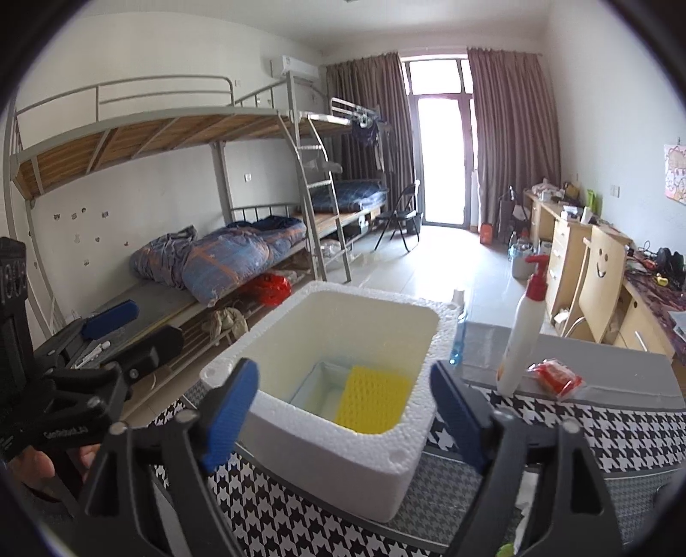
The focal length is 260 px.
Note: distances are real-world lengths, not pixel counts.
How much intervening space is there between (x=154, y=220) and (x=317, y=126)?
1811 millimetres

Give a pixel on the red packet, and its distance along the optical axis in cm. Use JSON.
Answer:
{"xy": [555, 377], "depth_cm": 28.1}

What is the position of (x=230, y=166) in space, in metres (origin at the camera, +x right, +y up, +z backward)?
(-1.170, 1.305, -2.320)

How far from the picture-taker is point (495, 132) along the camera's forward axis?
2.542m

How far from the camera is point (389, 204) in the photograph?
3668 millimetres

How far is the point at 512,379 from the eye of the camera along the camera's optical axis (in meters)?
0.289

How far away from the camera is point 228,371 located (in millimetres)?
187

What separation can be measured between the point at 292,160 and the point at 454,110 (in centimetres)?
238.2

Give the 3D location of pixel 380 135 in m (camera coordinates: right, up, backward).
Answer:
(0.496, 2.099, -3.050)

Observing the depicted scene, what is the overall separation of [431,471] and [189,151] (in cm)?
270.4

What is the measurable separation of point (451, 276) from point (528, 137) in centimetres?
233.3

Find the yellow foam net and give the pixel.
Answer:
(372, 399)

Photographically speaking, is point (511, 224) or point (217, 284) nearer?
point (217, 284)

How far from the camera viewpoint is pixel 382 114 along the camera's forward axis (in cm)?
311.0

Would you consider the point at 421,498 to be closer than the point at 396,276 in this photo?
Yes

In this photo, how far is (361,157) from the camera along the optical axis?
3.565 metres

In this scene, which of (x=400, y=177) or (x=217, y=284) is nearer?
(x=217, y=284)

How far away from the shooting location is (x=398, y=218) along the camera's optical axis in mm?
2894

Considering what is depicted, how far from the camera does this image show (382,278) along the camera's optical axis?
238.4cm

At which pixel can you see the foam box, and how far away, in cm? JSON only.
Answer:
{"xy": [377, 467], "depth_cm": 11.4}
